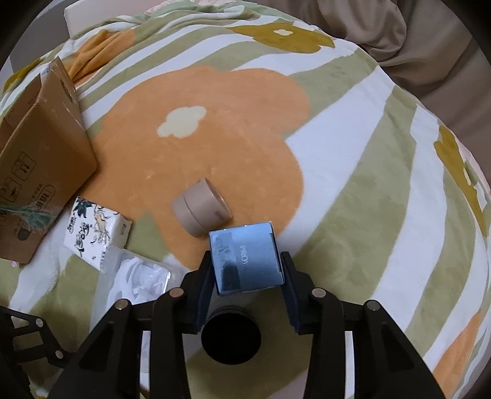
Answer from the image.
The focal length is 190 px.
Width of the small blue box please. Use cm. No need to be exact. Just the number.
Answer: 4
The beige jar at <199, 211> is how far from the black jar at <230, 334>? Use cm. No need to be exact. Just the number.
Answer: 8
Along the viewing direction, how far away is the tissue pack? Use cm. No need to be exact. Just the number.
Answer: 11
